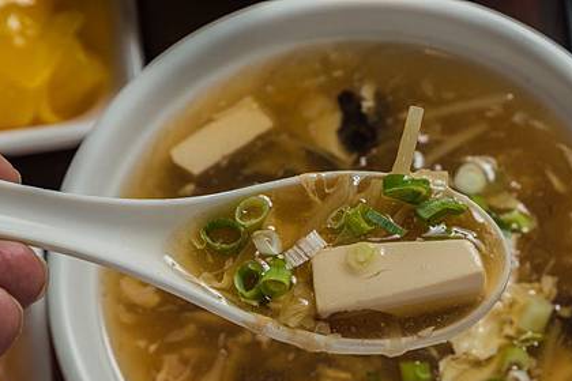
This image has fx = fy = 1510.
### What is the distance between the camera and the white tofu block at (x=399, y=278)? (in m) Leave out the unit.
0.331

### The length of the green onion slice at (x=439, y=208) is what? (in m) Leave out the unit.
0.011

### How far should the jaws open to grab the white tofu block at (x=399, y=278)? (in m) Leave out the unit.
0.016

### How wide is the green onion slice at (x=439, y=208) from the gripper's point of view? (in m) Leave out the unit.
0.005

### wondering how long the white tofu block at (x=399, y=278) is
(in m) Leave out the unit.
0.038

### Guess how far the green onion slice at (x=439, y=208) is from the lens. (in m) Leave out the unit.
0.337

